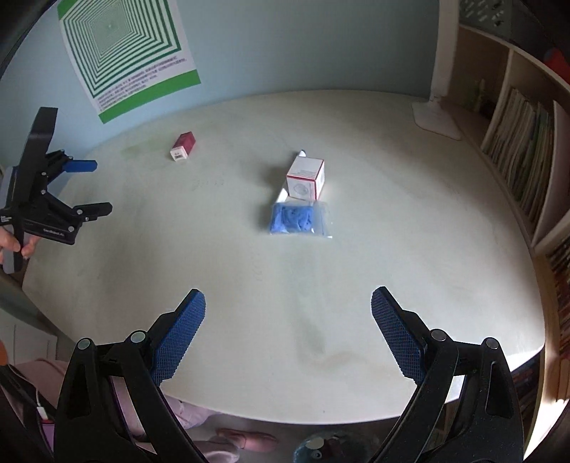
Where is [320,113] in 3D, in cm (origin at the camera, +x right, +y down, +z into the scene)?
(7.1, -26.2, 42.7)

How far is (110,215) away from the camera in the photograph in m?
0.35

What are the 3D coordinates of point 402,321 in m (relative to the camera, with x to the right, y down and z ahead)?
(0.047, 0.037, 0.076)

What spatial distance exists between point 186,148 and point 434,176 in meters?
0.47

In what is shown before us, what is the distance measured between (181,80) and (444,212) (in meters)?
0.73

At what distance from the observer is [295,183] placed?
0.894 ft

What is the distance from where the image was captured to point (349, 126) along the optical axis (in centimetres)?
38.9

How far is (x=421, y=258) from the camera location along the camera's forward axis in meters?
0.23

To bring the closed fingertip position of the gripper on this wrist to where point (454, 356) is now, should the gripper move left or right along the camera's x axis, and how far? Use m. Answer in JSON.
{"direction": "right", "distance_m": 0.058}

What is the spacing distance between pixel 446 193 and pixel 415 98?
39.3 centimetres

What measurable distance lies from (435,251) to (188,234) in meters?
0.33

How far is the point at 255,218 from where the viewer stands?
0.29 m

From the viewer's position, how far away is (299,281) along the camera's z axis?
0.774 feet

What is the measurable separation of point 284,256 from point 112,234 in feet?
1.09

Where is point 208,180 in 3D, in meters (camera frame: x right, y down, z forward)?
(-0.135, -0.087, 0.347)

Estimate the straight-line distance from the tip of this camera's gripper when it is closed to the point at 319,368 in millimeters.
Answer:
116

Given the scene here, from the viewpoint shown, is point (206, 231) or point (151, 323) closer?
point (151, 323)

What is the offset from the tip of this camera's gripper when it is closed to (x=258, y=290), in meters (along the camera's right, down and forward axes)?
(-0.034, 0.029, 0.106)

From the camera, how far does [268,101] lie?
49.1cm

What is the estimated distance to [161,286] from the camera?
250 mm

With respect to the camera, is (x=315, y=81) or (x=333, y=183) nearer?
(x=333, y=183)

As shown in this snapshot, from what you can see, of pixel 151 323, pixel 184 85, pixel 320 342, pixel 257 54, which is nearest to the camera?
pixel 320 342

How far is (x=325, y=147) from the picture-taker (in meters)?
0.36

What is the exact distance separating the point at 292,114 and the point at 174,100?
41.6 cm

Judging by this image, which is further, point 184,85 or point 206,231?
point 184,85

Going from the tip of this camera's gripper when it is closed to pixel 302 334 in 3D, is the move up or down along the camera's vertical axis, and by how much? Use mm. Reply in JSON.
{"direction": "down", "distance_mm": 68}

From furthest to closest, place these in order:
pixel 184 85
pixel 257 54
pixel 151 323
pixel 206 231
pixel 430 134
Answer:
pixel 184 85, pixel 257 54, pixel 430 134, pixel 206 231, pixel 151 323
